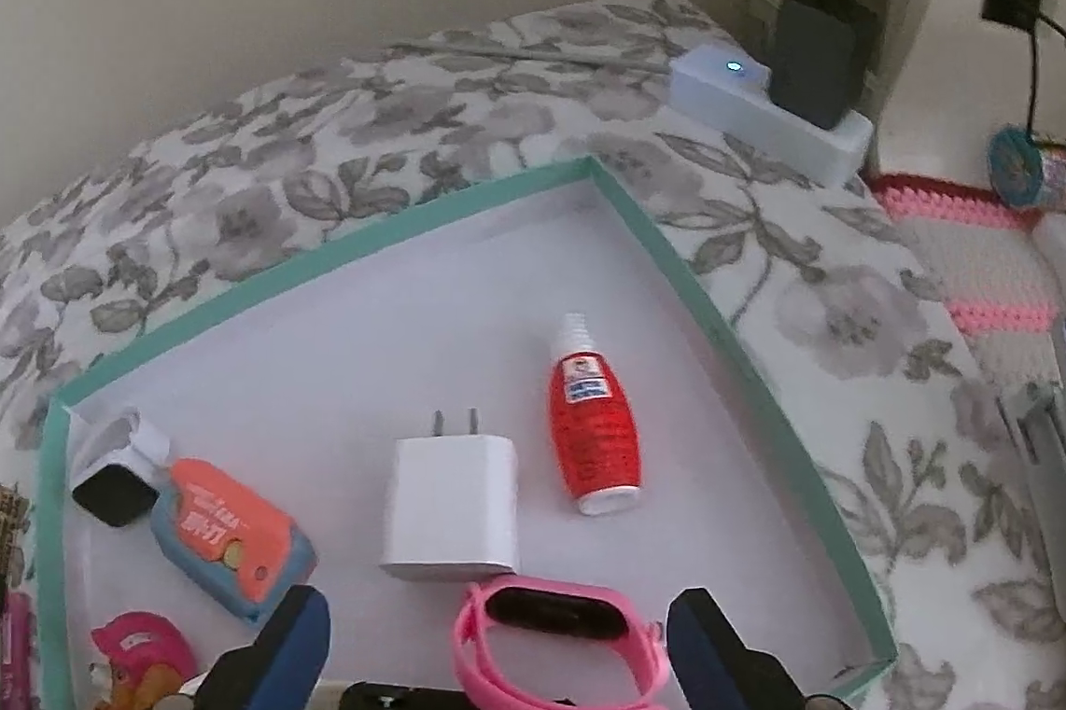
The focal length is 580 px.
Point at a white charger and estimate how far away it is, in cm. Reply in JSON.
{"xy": [451, 511], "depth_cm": 17.1}
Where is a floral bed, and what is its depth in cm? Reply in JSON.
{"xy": [838, 304], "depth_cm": 21.3}
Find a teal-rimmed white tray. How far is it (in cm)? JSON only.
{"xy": [701, 467], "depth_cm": 19.1}
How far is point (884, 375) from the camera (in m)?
0.195
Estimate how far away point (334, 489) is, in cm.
21.2
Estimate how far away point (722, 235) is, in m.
0.238
